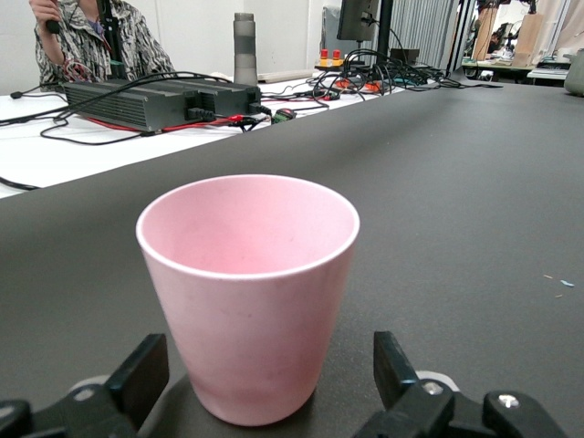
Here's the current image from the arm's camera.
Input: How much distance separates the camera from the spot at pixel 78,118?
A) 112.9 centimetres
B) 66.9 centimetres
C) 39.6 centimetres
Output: B)
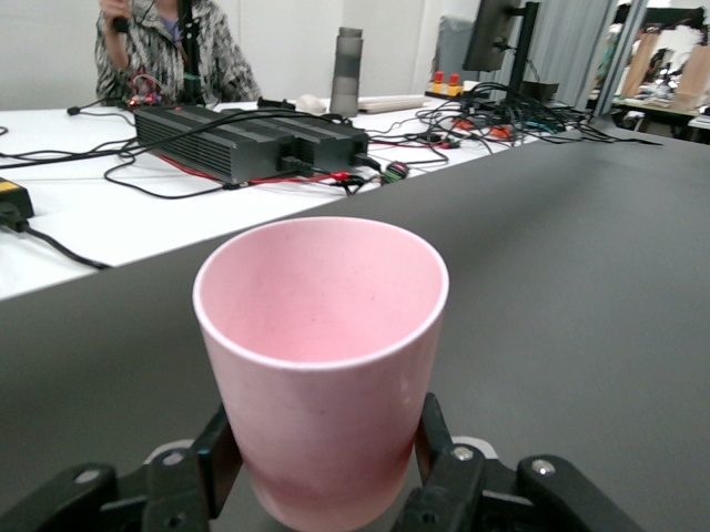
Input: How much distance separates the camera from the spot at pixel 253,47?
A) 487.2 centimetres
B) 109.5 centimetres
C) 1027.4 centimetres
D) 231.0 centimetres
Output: D)
